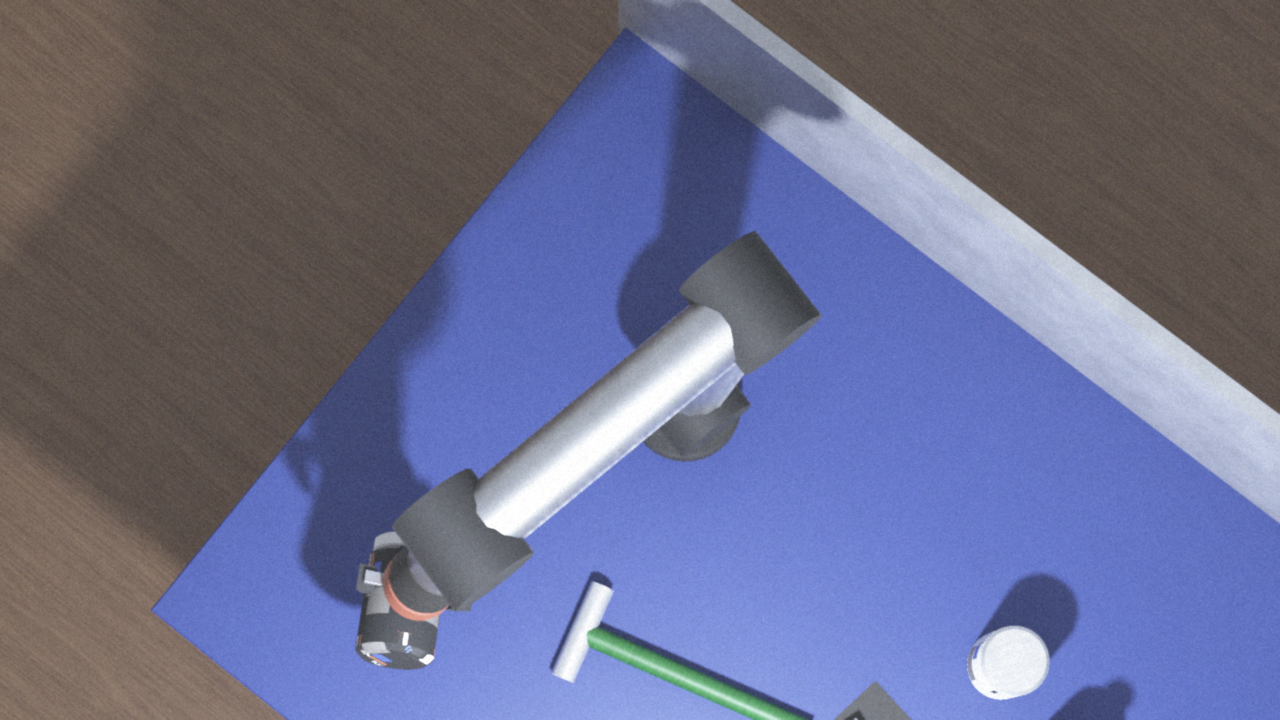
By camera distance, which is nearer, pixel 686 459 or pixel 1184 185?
pixel 686 459

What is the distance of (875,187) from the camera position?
9.334 feet

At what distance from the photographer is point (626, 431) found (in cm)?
247.9

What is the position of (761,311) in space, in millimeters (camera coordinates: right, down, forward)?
(115, -46, 2458)

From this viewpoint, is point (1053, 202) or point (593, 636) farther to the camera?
point (1053, 202)

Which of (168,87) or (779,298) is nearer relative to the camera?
(779,298)

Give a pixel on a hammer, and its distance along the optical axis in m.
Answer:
(651, 662), 2.836 m

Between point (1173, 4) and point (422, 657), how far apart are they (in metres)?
1.67

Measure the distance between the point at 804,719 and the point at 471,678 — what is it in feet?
1.21

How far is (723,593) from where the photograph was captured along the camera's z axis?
287.5 cm

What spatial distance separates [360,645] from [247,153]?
47.14 inches

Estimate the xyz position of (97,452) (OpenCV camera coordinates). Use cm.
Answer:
(-75.7, 12.9, 361.1)

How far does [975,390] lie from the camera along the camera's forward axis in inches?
114.84

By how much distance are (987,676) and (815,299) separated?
47.4cm

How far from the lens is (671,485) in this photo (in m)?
2.89

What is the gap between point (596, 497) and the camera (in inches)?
113.82

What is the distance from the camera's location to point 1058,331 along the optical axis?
2840mm

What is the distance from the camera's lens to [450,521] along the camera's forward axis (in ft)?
8.10
